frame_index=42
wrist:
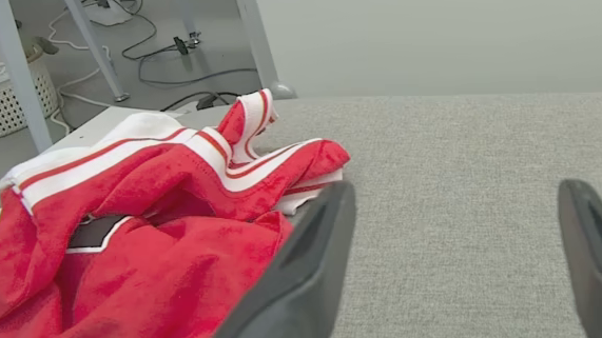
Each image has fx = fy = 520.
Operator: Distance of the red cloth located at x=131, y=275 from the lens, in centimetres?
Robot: The depth is 26.6 centimetres.
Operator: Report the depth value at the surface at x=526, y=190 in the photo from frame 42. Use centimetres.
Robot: 31.2 centimetres.
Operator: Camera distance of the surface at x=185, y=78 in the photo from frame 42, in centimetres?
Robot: Somewhere near 152.0 centimetres.
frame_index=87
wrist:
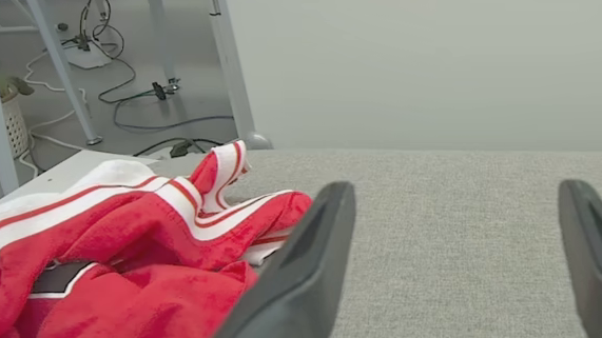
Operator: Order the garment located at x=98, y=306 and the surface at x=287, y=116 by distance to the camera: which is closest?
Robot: The garment located at x=98, y=306, it seems.
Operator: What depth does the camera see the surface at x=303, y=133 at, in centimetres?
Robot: Its depth is about 78.9 centimetres.
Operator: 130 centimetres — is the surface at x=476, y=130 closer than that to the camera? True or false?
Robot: True.
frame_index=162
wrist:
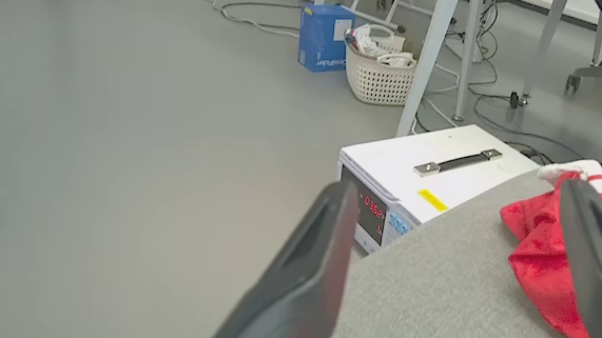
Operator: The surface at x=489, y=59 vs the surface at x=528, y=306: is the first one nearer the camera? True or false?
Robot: False.
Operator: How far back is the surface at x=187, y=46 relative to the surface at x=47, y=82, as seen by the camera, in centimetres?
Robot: 34.0 centimetres behind.
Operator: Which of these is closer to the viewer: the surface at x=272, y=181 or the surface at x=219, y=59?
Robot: The surface at x=272, y=181 is in front.
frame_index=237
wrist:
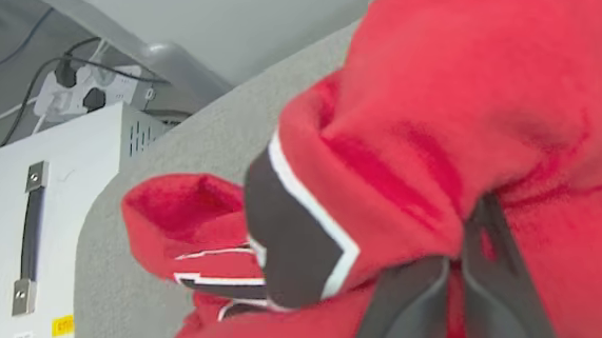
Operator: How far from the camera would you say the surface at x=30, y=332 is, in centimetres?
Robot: Its depth is about 69.0 centimetres.
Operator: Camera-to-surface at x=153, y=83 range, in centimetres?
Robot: Its depth is about 98.9 centimetres.
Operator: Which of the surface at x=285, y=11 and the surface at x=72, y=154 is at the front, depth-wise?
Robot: the surface at x=285, y=11
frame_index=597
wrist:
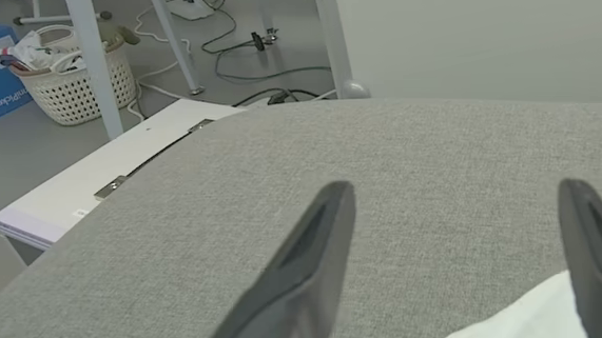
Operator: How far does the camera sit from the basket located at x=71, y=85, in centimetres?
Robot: The basket located at x=71, y=85 sits about 133.1 centimetres away.
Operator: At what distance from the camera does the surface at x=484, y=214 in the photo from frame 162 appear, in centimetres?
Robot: 43.9 centimetres, roughly.
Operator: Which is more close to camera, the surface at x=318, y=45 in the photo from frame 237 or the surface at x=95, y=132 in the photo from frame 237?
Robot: It looks like the surface at x=318, y=45 in the photo from frame 237 is nearer.
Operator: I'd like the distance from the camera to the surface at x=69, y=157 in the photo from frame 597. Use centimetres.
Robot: I'd say 127.3 centimetres.
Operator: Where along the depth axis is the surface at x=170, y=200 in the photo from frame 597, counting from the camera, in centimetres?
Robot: Depth: 35.4 centimetres.
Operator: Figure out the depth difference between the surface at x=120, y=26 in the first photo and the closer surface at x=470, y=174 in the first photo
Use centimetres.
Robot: 161.5 centimetres farther.
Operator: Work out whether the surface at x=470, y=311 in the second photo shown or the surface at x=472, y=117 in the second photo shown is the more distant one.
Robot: The surface at x=472, y=117 in the second photo shown, I'd say.
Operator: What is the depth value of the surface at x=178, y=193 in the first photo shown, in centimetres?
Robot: 32.0 centimetres, roughly.
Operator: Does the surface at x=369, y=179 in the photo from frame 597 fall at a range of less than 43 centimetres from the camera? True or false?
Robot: True.
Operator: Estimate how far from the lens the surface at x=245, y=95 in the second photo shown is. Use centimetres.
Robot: It's 78.7 centimetres away.
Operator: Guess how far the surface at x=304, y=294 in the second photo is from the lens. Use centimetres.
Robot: 8.0 centimetres or so.
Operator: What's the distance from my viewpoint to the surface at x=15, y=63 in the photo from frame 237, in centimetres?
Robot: Approximately 124.9 centimetres.
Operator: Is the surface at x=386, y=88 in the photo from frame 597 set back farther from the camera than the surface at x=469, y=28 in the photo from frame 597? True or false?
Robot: True.
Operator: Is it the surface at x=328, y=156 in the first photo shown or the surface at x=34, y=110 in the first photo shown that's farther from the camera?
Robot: Looks like the surface at x=34, y=110 in the first photo shown.
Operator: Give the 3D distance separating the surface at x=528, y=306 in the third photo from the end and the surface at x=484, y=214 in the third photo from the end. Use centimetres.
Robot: Somewhere around 13.0 centimetres.
